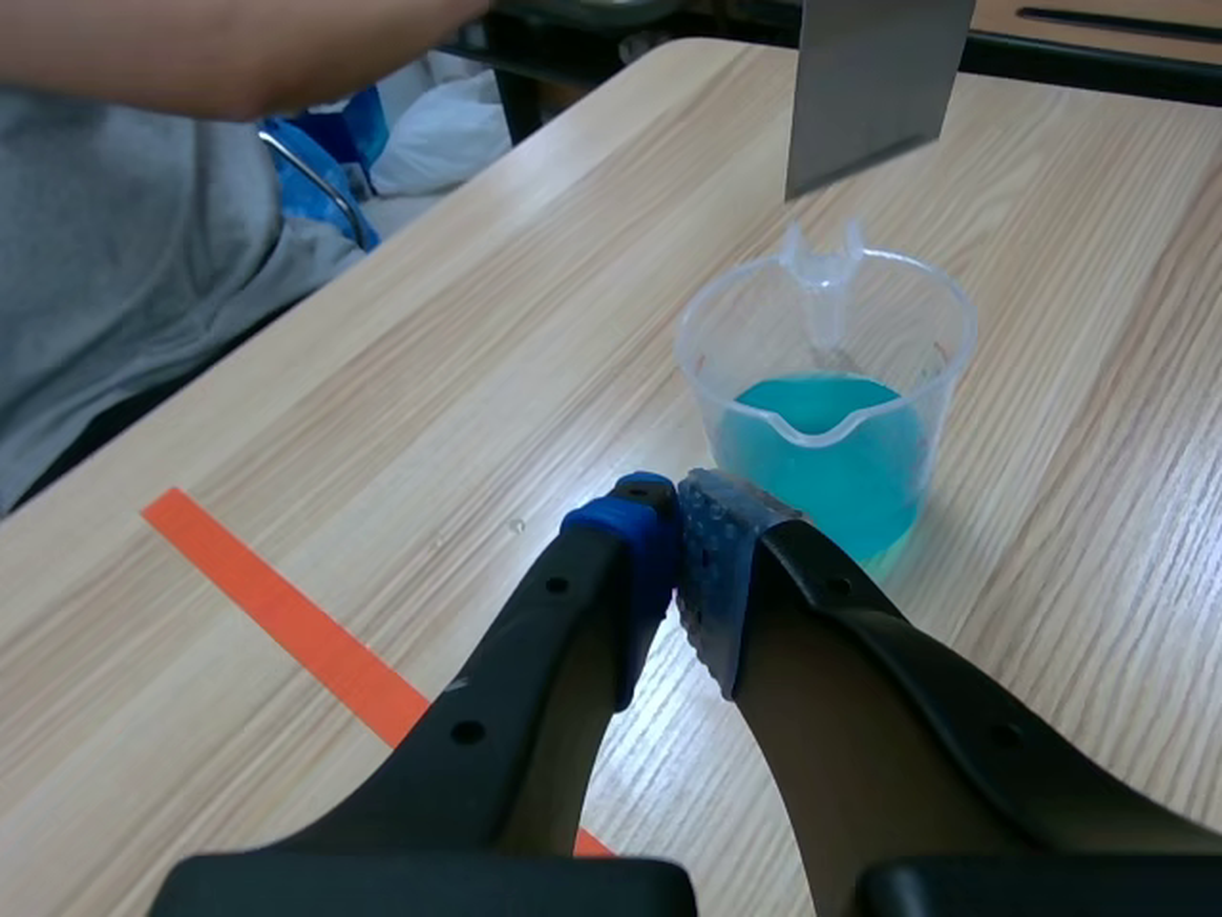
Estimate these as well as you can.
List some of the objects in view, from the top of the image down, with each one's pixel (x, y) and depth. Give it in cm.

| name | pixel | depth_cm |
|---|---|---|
| gray metal plate | [875, 77] | 15.5 |
| white plastic bag | [455, 130] | 189.4 |
| clear plastic measuring cup | [825, 383] | 30.5 |
| orange tape strip | [359, 679] | 28.3 |

